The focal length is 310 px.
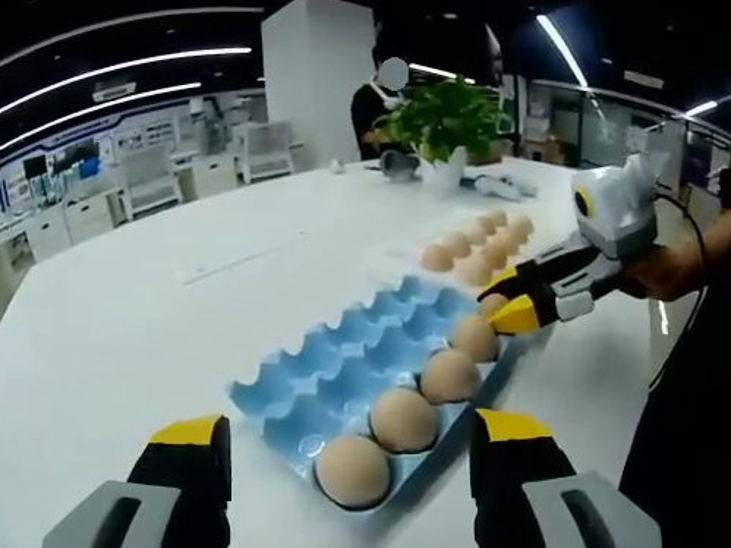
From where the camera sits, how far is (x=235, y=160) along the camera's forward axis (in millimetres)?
2569

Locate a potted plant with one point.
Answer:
(443, 120)

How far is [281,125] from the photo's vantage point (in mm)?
2740

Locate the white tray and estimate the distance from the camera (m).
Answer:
[402,258], 0.399 m

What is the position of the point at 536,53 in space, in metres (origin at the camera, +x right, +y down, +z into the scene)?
(3.308, -4.080, 4.057)

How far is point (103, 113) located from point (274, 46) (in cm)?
447.4

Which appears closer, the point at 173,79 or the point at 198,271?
the point at 198,271

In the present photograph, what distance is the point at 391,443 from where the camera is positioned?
0.166 meters

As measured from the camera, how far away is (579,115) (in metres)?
4.565

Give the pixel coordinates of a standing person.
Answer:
(380, 106)

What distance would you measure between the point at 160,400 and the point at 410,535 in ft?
0.792

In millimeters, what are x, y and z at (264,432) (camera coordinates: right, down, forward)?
(-65, 105, 177)

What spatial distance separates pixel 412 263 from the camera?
1.256ft

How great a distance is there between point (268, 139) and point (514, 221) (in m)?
2.772

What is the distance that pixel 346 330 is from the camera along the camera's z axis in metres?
0.290

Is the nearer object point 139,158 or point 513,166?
point 513,166

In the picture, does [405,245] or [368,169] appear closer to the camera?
[405,245]

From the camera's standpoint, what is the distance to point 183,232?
64.7 centimetres

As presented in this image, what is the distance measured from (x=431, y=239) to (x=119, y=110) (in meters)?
7.276

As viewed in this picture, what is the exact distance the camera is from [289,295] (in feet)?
1.288
